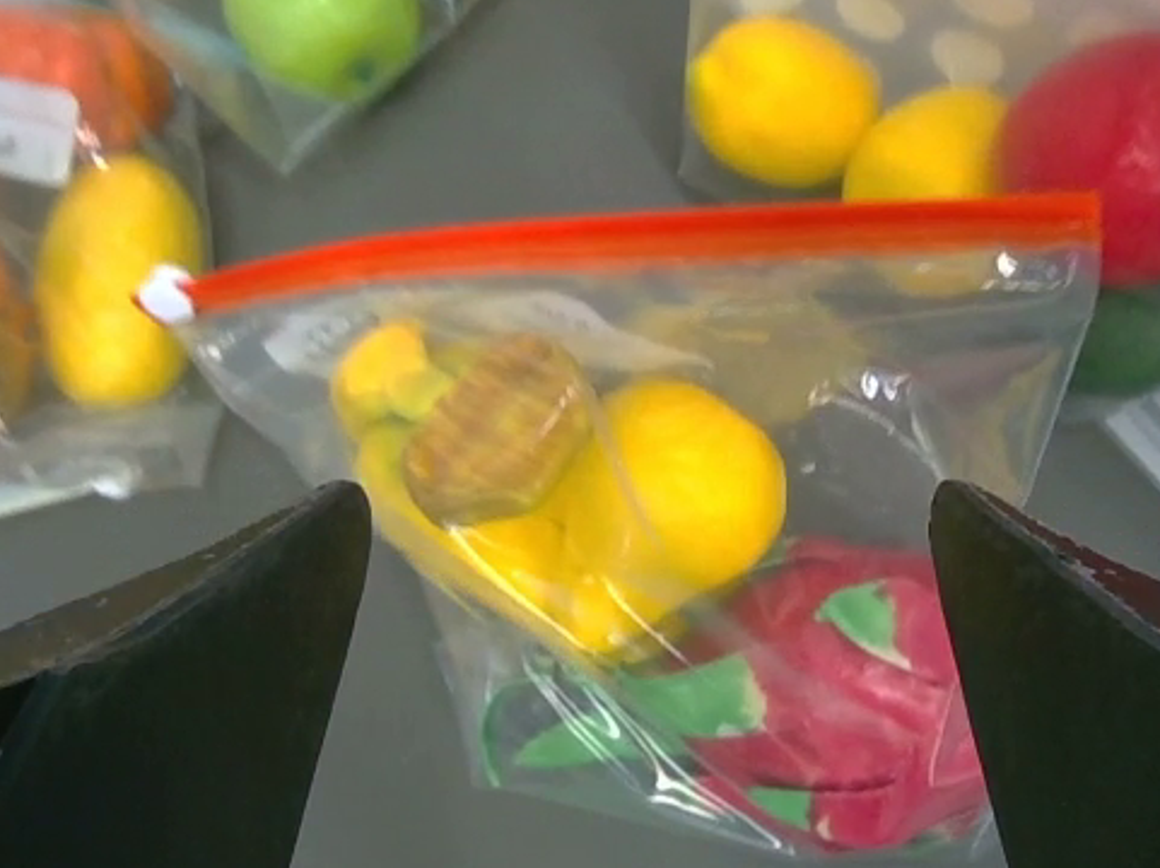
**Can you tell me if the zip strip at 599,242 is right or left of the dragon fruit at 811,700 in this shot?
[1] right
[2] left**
2

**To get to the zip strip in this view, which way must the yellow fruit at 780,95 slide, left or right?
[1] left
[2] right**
1

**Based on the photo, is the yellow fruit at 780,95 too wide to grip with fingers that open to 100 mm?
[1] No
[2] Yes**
1

